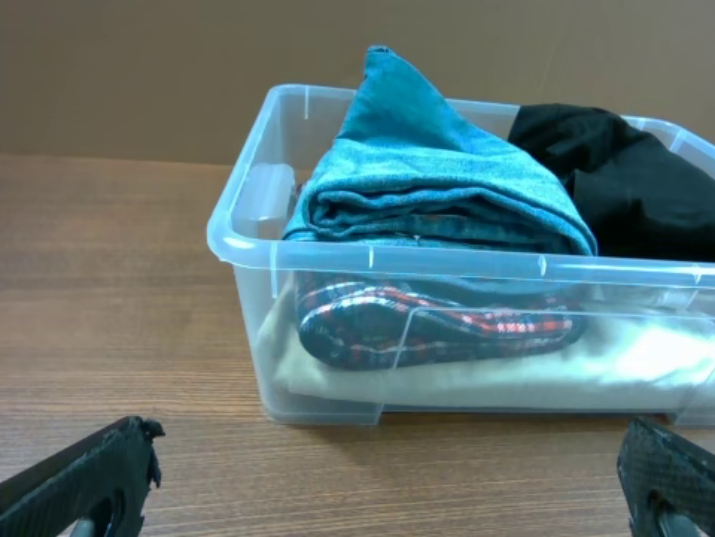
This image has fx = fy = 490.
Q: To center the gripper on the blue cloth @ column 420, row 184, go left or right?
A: Easy: right.
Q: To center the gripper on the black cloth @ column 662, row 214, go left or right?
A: Easy: right.
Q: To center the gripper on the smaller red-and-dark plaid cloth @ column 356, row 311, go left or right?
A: Easy: left.
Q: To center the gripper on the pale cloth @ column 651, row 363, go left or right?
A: Easy: right.
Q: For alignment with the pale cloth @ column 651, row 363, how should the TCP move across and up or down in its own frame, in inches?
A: In the gripper's own frame, pointing the fingers straight at the pale cloth @ column 651, row 363 calls for a shift of 6 inches right and 4 inches down.
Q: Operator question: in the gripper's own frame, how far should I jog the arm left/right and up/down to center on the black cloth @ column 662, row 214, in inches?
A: The alignment correction needed for the black cloth @ column 662, row 214 in the end effector's frame is 6 inches right and 1 inch down.
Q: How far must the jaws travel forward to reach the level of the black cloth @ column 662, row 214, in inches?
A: 8 inches or so.
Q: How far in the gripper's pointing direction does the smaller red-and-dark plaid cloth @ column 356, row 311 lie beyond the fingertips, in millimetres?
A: 131 millimetres from the fingertips.
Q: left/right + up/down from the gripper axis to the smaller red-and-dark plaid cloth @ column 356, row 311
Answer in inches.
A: The gripper should go 1 inch to the left and 2 inches down.
